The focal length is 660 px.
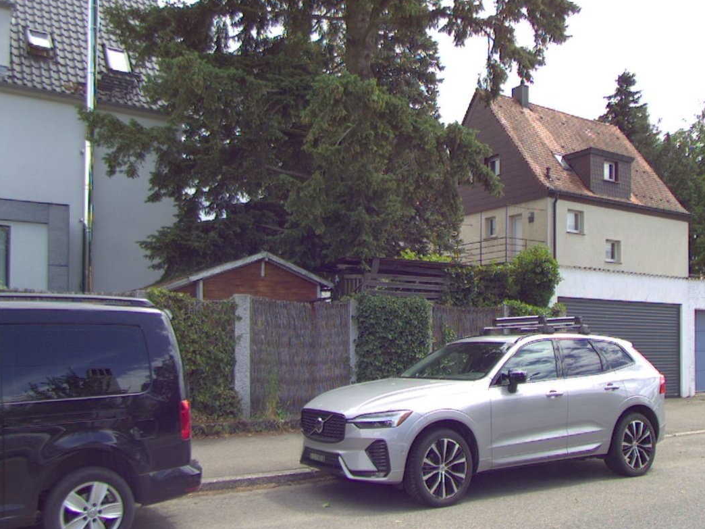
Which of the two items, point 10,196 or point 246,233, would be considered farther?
point 246,233

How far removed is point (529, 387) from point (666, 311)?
11.9 m

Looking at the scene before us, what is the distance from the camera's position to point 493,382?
22.2 feet

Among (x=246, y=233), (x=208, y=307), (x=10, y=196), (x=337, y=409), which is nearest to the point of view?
(x=337, y=409)

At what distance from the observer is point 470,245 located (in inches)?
1132

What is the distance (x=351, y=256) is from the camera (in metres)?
12.7

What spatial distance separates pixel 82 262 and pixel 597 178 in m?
20.3

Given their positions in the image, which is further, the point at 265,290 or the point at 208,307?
the point at 265,290

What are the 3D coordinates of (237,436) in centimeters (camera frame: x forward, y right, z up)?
(916, -162, -232)

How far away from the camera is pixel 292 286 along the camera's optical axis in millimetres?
12835

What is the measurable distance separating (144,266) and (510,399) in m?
12.6

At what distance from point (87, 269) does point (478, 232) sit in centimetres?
1696

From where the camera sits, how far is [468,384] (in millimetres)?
6560

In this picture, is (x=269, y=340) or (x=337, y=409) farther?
(x=269, y=340)

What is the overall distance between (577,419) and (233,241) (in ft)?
37.0

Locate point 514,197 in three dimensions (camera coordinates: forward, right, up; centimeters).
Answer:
(2673, 642, 254)

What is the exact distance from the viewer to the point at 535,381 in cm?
709

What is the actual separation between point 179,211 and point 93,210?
3.10 metres

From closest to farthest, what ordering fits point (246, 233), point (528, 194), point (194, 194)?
point (194, 194) < point (246, 233) < point (528, 194)

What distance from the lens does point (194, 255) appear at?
13850 mm

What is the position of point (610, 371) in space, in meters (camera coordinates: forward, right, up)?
(7.79, 3.04, -1.21)

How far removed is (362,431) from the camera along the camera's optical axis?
6.06 meters

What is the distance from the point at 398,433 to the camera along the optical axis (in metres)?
6.05
